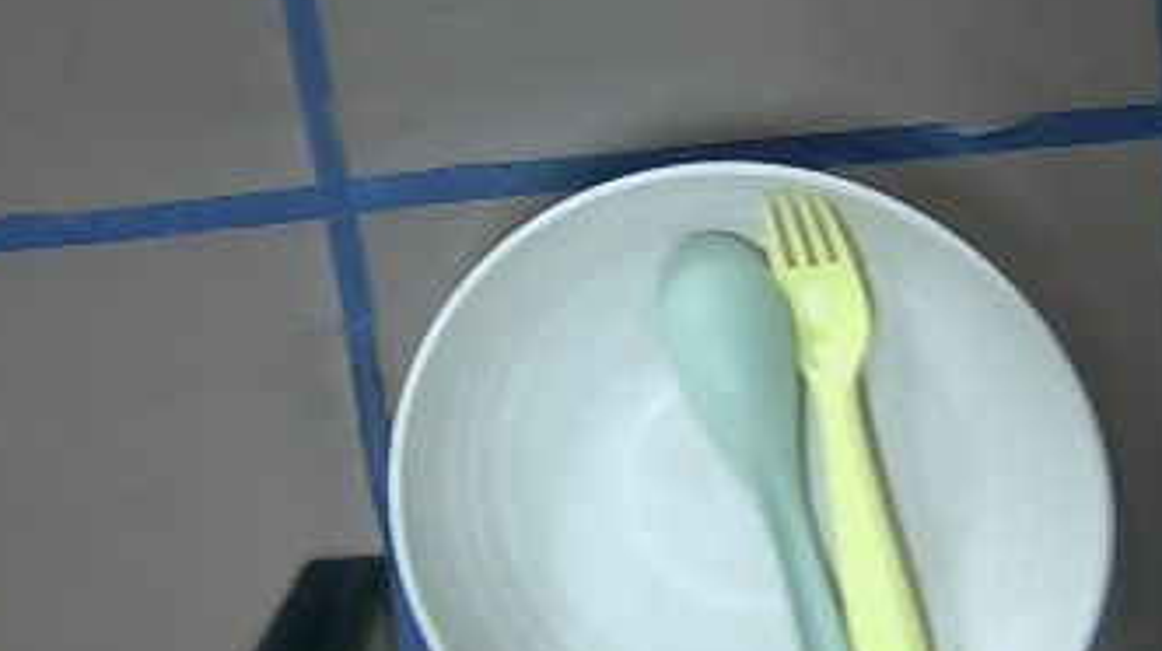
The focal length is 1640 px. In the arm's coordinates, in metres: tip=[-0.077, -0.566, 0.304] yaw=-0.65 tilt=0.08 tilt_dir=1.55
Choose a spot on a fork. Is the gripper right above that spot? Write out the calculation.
Fork: pixel (810, 246)
Where the gripper would land: (882, 175)
Gap right in the picture: about -0.020 m
Gap up in the picture: about -0.019 m
Picture right, in the arm's axes = (cos(yaw), sin(yaw)) = (cos(-0.65), sin(-0.65)) = (0.796, -0.605)
Picture up, in the arm's axes = (-sin(yaw), cos(yaw)) = (0.605, 0.796)
Move = gap right * picture right + gap up * picture up = -0.020 * (0.796, -0.605) + (-0.019) * (0.605, 0.796) = (-0.027, -0.003) m
Goal = tip + move = (-0.077, -0.566) + (-0.027, -0.003) = (-0.104, -0.569) m
Distance to move = sqrt((-0.027)^2 + (-0.003)^2) = 0.027 m
Lined up (within 0.02 m)? 0.027 >= 0.02, so no
